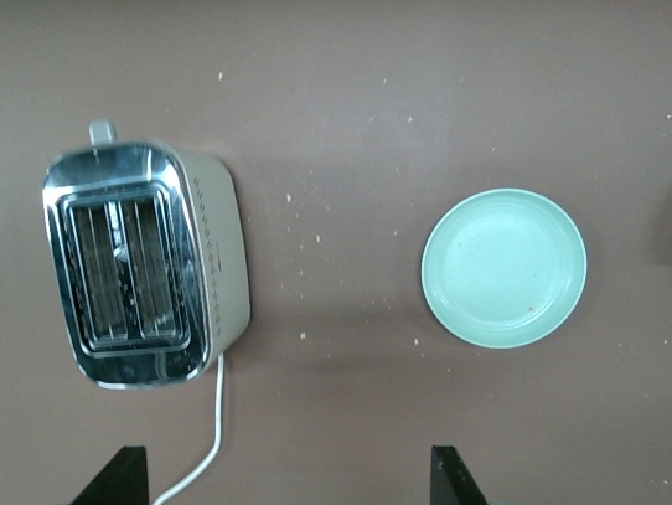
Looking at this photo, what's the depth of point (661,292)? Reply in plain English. The distance between the lens and point (661,292) is 23.9 in.
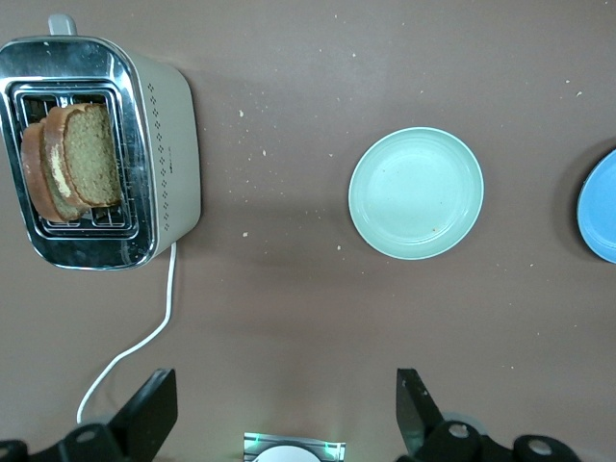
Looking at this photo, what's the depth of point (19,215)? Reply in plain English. The distance between the lens and point (19,215) is 23.9 in.
